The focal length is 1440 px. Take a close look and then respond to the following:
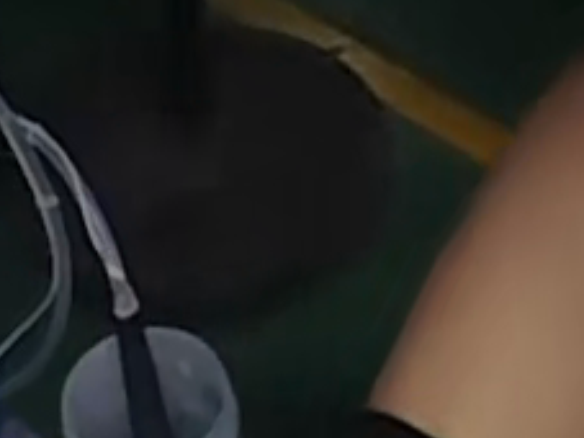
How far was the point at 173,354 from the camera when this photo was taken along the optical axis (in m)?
0.64

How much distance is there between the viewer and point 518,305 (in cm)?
44.4

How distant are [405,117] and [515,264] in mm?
1393

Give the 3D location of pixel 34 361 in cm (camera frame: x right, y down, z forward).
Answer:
(-12.5, 6.9, 69.2)

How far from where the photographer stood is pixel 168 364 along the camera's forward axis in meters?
0.65

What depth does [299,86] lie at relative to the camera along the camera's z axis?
169.6 centimetres

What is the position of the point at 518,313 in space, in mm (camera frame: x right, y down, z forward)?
(69, 29, 445)

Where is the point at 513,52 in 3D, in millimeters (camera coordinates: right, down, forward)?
(252, -189, 1668)

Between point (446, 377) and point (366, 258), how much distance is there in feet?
4.53

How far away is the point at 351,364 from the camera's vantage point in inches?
70.18

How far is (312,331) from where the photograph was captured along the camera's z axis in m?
1.79

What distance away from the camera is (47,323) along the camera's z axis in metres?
0.69

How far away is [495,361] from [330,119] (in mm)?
1310

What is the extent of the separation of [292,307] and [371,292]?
0.11 metres

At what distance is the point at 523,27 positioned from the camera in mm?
1591

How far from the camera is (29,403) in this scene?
2.288 feet

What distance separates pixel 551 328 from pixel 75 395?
24.6 cm
